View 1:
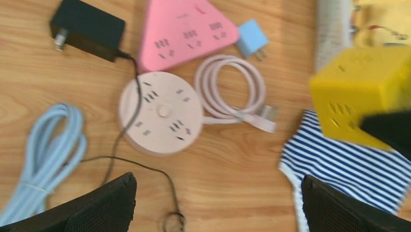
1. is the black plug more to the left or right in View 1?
left
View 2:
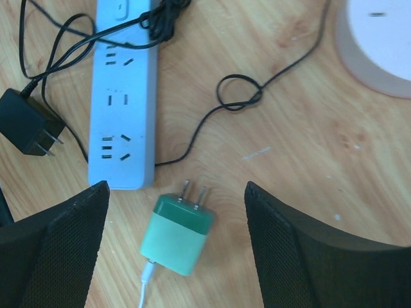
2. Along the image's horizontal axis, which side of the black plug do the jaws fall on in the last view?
right
